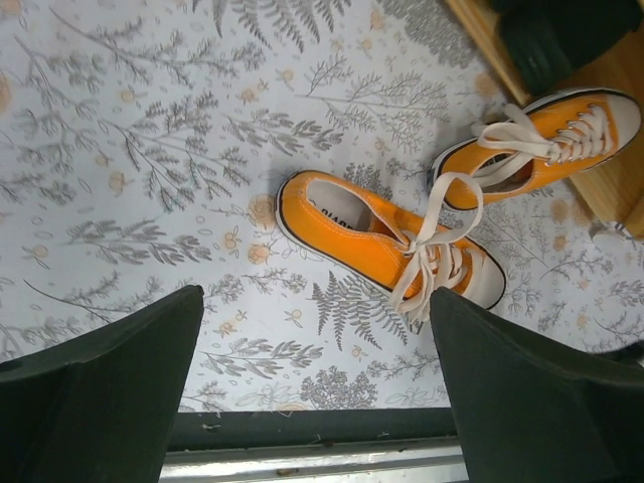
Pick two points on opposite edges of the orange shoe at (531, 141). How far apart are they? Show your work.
True size ≈ 7.8 cm
Opposite edges: (519, 109), (548, 183)
Apparent size = sqrt((548 - 519)^2 + (183 - 109)^2) = 79 px
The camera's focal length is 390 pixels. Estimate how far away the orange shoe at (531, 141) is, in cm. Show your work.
Depth = focal length * true size / apparent size = 390 * 7.8 / 79 = 38.5 cm
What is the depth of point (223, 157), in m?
0.332
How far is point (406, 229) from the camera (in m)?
0.334
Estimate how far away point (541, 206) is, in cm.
46.0
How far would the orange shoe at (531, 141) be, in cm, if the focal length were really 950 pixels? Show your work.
Depth = focal length * true size / apparent size = 950 * 7.8 / 79 = 93.8 cm
